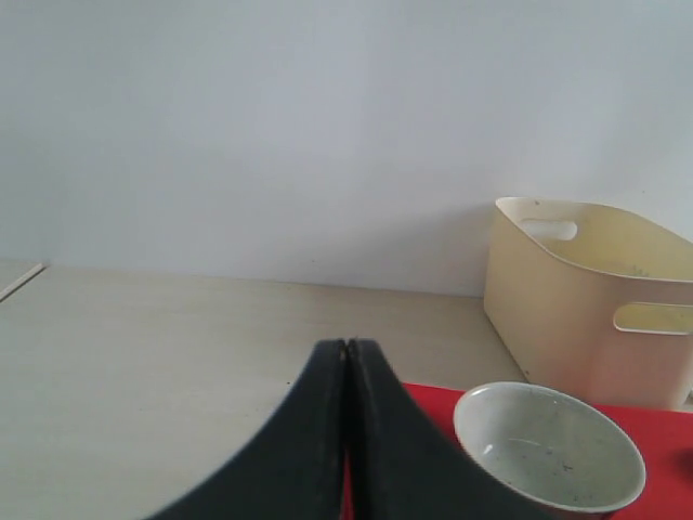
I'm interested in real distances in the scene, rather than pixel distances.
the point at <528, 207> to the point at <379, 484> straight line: 65 cm
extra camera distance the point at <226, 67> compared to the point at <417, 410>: 53 cm
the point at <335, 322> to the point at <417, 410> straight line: 54 cm
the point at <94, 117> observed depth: 64 cm
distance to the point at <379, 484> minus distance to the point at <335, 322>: -56 cm
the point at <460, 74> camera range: 62 cm
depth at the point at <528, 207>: 67 cm
